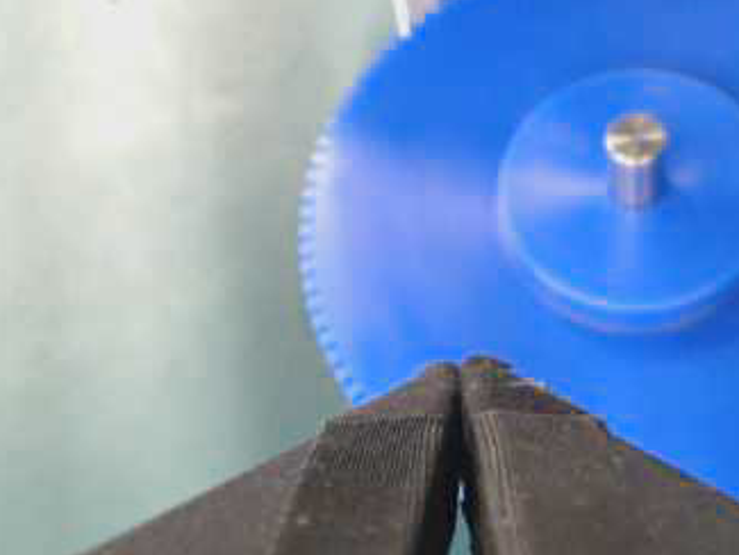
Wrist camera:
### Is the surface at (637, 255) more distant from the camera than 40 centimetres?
No.

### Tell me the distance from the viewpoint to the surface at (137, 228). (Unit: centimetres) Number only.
39.2

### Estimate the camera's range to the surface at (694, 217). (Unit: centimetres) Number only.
29.7

